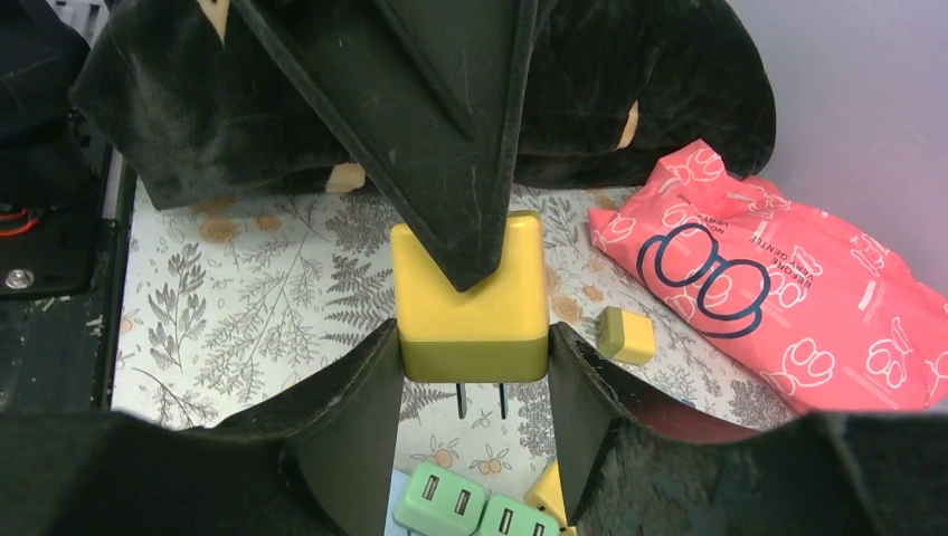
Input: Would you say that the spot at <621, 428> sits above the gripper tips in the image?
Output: No.
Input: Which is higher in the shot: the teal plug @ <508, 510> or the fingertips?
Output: The fingertips.
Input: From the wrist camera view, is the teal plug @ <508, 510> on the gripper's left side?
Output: No.
